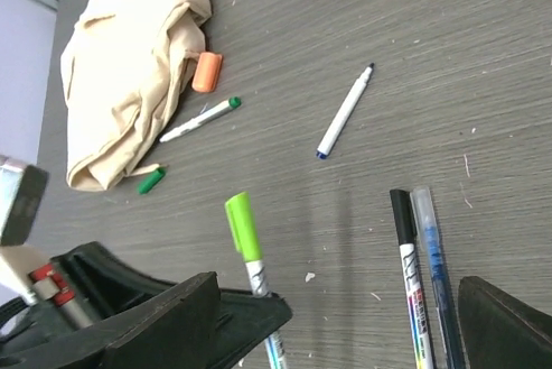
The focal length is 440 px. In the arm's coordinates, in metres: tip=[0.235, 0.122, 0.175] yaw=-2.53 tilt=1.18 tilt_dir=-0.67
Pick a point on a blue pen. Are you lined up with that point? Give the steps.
Blue pen: pixel (422, 203)
Where the gripper would land, going straight down: (486, 303)
Gap right in the picture ≈ -0.037 m
Gap up in the picture ≈ 0.070 m
Picture right, in the arm's axes = (cos(yaw), sin(yaw)) = (cos(-2.53), sin(-2.53)) = (-0.819, -0.574)
Picture up, in the arm's axes = (-sin(yaw), cos(yaw)) = (0.574, -0.819)
Move = gap right × picture right + gap up × picture up = -0.037 × (-0.819, -0.574) + 0.070 × (0.574, -0.819) = (0.070, -0.036) m
New position = tip + move = (0.235, 0.122) + (0.070, -0.036) = (0.305, 0.086) m
Length of the move = √(0.070² + (-0.036)²) = 0.079 m
Lined up (within 0.02 m)? 0.079 ≥ 0.02, so no
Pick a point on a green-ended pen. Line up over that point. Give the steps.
Green-ended pen: pixel (239, 210)
Where the gripper would land, going straight down: (486, 303)
Gap right in the picture ≈ -0.107 m
Gap up in the picture ≈ 0.052 m
Picture right, in the arm's axes = (cos(yaw), sin(yaw)) = (cos(-2.53), sin(-2.53)) = (-0.819, -0.574)
Picture up, in the arm's axes = (-sin(yaw), cos(yaw)) = (0.574, -0.819)
Move = gap right × picture right + gap up × picture up = -0.107 × (-0.819, -0.574) + 0.052 × (0.574, -0.819) = (0.117, 0.019) m
New position = tip + move = (0.235, 0.122) + (0.117, 0.019) = (0.352, 0.141) m
Length of the move = √(0.117² + 0.019²) = 0.119 m
Lined up before the move (within 0.02 m)? 0.119 ≥ 0.02, so no
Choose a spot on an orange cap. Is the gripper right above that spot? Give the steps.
Orange cap: pixel (211, 61)
Where the gripper would land, going straight down: (486, 303)
Gap right in the picture ≈ -0.261 m
Gap up in the picture ≈ 0.256 m
Picture right, in the arm's axes = (cos(yaw), sin(yaw)) = (cos(-2.53), sin(-2.53)) = (-0.819, -0.574)
Picture up, in the arm's axes = (-sin(yaw), cos(yaw)) = (0.574, -0.819)
Move = gap right × picture right + gap up × picture up = -0.261 × (-0.819, -0.574) + 0.256 × (0.574, -0.819) = (0.361, -0.060) m
New position = tip + move = (0.235, 0.122) + (0.361, -0.060) = (0.596, 0.062) m
Length of the move = √(0.361² + (-0.060)²) = 0.366 m
Lined up (within 0.02 m)? 0.366 ≥ 0.02, so no
